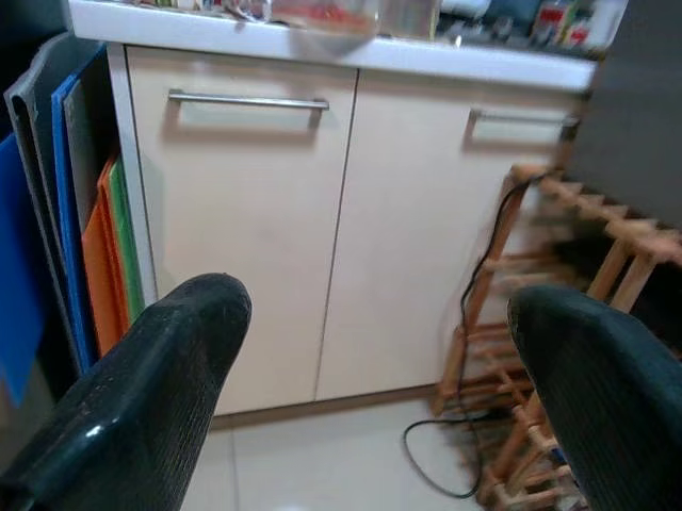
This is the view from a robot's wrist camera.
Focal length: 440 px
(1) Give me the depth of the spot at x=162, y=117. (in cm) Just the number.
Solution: 53.5
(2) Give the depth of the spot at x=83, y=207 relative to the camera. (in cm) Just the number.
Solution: 49.1
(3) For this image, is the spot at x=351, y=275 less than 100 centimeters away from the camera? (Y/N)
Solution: Y
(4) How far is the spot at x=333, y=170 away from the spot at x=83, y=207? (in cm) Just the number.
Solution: 32.4
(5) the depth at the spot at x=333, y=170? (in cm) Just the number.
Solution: 63.8
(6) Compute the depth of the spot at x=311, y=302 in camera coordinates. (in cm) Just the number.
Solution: 75.6
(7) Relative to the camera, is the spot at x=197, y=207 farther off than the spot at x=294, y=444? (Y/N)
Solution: N
